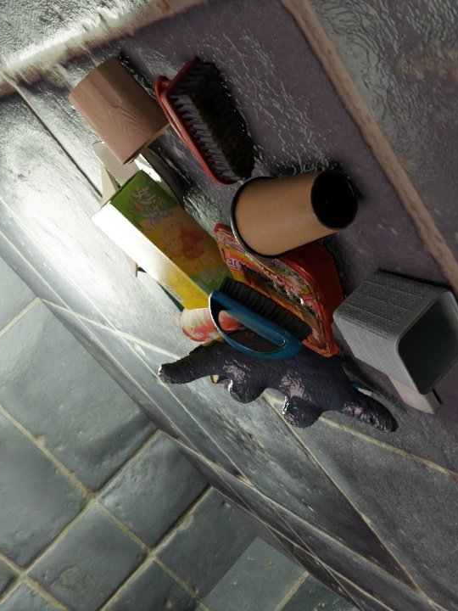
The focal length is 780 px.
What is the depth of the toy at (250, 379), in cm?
114.1
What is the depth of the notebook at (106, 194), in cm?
132.4
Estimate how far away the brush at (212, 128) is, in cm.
85.1
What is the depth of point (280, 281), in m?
0.94
